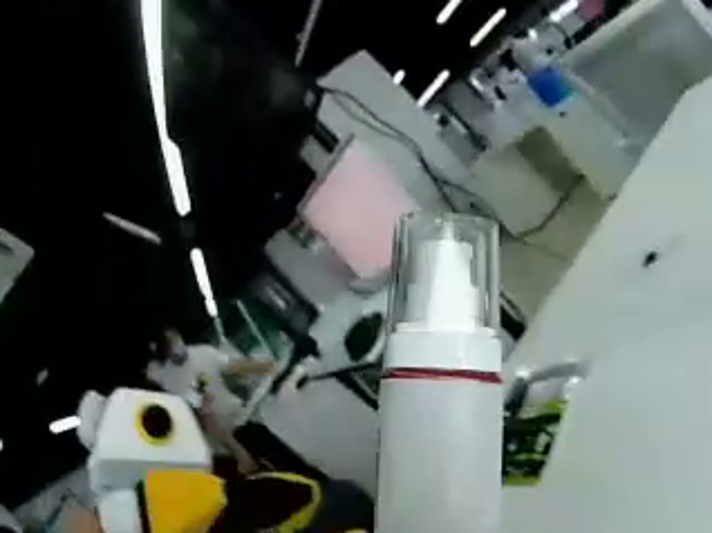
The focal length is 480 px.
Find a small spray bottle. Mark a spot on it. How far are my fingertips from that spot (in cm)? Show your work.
Where the fingertips would meet: pixel (468, 519), depth ~ 12.8 cm
Small spray bottle: pixel (439, 395), depth ~ 10.3 cm
Forward = object depth - fingertip depth = 10.3 - 12.8 = -2.5 cm
Right of the fingertips ~ -0.9 cm
Down from the fingertips ~ -4.0 cm
Straight-line distance = sqrt(forward**2 + right**2 + down**2) = sqrt((-2.5)**2 + (-0.9)**2 + (-4.0)**2) = 4.8 cm
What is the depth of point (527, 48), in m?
4.461
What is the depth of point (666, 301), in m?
0.425
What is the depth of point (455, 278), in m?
0.112
